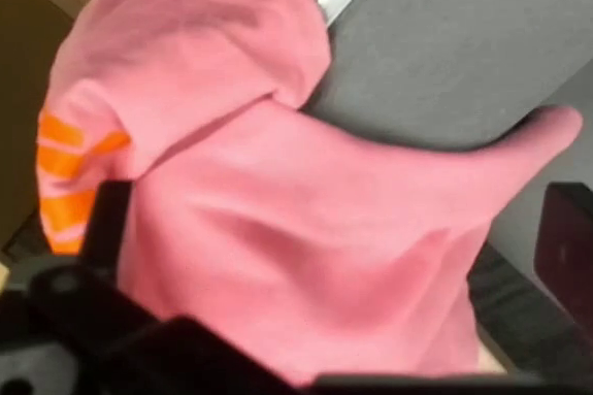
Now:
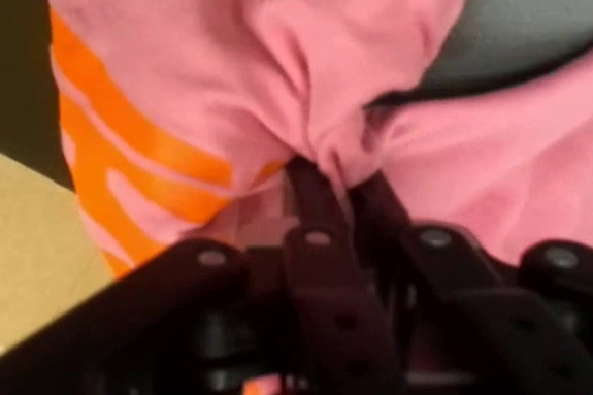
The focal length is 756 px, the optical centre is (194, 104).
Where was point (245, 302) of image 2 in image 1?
on the gripper
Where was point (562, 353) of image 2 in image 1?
on the gripper
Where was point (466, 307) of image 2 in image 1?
on the gripper
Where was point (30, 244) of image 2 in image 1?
out of view
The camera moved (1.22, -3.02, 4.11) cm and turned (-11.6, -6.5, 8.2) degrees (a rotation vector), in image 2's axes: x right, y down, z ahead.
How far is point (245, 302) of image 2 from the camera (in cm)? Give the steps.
In image 1: it moves with the camera, so can't triangulate
Estimated depth ≈ 11.9 cm
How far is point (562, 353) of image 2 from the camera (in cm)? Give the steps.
In image 1: it moves with the camera, so can't triangulate
Estimated depth ≈ 9.2 cm
